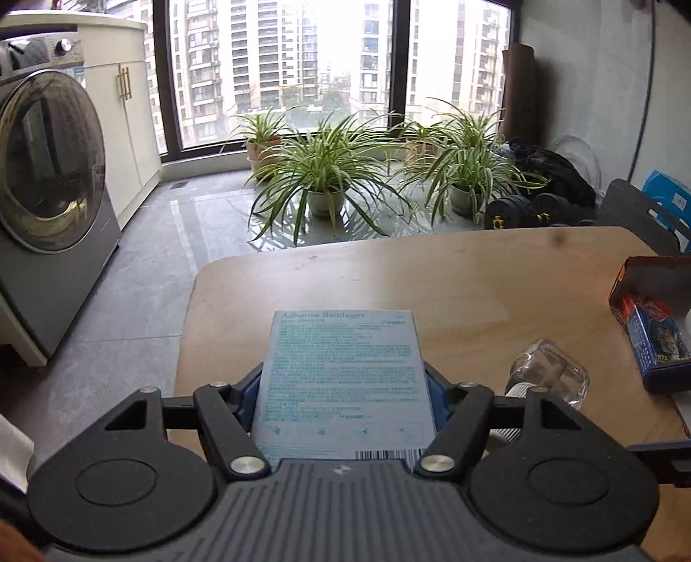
Let me know the depth of pixel (458, 48). Report lengths in cm.
Looks like 128.2 cm.
Let me know the depth of pixel (445, 52). Report lengths in cm.
Looks like 129.6 cm.
Let me know the depth of pixel (511, 302). Report lengths in cm.
Looks like 22.6 cm.
Let me know the depth of pixel (357, 282). Report lengths in cm.
Looks like 24.2 cm.
Let me know the depth of pixel (530, 213). Report lengths in cm.
Looks like 85.8 cm.
Let me know the depth of pixel (198, 62). Report lengths in cm.
Looks like 115.8 cm.
How far off is pixel (311, 254) from whoever took this picture in cm?
Roughly 26.9 cm.
